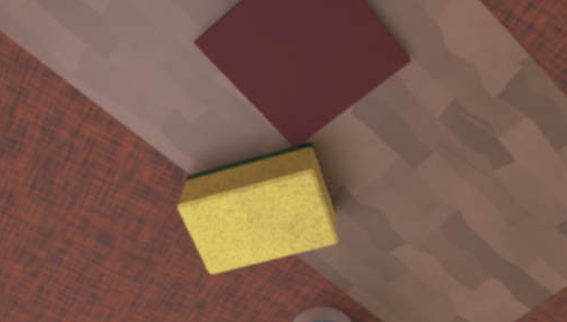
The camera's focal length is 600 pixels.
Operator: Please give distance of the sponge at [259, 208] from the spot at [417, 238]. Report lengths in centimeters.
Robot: 12.7 cm
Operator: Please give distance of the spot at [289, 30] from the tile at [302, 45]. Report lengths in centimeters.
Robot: 1.2 cm
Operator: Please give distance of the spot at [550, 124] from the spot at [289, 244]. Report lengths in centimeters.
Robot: 18.7 cm
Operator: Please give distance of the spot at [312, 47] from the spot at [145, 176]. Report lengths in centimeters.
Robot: 14.7 cm
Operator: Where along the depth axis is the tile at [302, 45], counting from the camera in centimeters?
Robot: 35.8 cm
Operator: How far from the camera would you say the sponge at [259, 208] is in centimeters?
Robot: 37.7 cm
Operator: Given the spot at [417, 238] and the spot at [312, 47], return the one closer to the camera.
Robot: the spot at [312, 47]
